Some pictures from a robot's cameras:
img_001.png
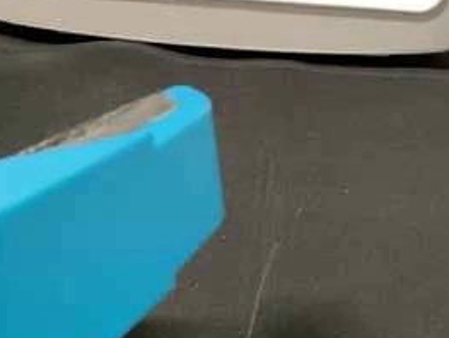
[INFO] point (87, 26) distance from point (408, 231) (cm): 19
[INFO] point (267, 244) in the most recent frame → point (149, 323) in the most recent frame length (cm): 5
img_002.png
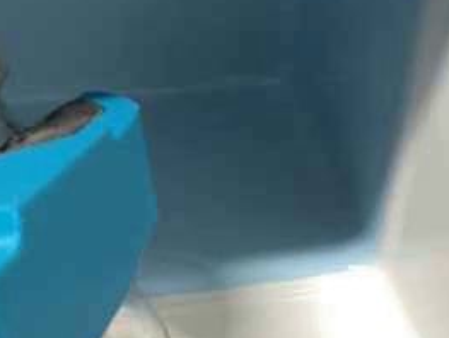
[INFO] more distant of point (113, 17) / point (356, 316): point (113, 17)
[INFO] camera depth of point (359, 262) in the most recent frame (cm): 25
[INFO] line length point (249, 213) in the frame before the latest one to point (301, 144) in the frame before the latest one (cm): 5
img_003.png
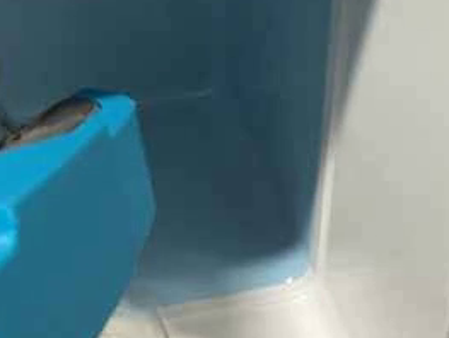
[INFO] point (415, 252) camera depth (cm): 18
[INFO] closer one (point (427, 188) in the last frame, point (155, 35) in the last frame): point (427, 188) in the last frame
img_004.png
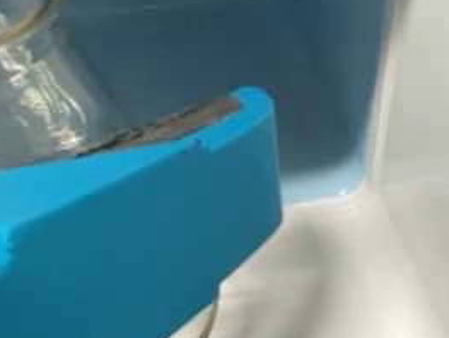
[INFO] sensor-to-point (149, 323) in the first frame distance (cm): 22
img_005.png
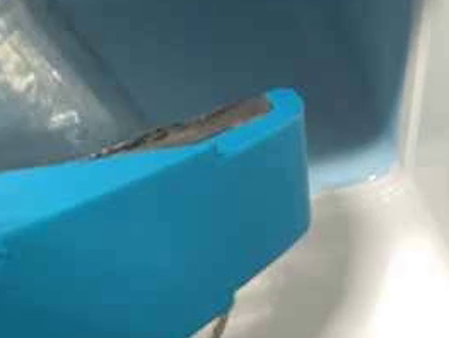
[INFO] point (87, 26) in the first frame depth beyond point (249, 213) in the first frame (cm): 10
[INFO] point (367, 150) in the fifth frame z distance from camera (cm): 22
